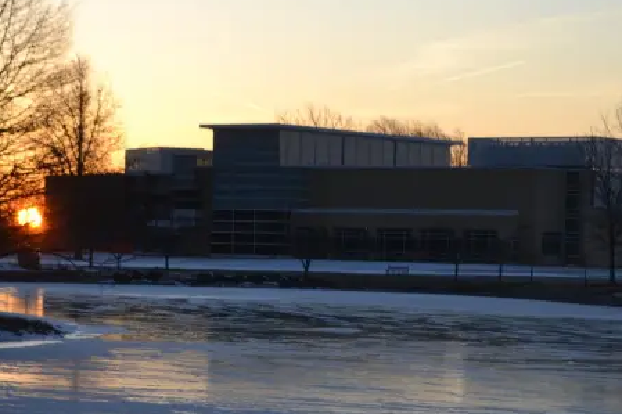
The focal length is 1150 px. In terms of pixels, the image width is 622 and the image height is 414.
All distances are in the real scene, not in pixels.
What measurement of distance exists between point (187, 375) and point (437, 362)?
5870mm

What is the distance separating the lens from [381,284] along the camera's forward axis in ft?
196

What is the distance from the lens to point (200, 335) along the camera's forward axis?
29177 millimetres

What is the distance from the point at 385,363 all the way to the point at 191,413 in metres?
8.18

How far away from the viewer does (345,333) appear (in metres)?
30.8

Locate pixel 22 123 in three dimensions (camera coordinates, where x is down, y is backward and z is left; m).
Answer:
(-2.20, -30.16, 7.61)

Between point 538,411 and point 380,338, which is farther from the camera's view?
point 380,338

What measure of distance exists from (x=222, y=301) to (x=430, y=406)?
29.7 metres

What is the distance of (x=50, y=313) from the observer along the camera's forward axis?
37.6m

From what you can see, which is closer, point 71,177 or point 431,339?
point 431,339

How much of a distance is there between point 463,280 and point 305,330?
106 feet

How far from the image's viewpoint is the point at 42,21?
3086 centimetres

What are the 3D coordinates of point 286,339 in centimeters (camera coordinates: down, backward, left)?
(329, -2838, 62)

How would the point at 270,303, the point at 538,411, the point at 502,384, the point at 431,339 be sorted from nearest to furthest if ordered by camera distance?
the point at 538,411, the point at 502,384, the point at 431,339, the point at 270,303

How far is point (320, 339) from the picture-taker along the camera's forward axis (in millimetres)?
28479

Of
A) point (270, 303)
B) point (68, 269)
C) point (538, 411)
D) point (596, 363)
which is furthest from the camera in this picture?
point (68, 269)

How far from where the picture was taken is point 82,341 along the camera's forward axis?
2733 centimetres

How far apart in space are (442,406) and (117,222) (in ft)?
210

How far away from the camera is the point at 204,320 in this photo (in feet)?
114

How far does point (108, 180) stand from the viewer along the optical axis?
76.9m

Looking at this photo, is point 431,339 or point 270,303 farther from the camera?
point 270,303

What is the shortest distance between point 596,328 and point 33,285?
3220 cm

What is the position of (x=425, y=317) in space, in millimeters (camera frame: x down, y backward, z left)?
(3631, -37866, -3747)
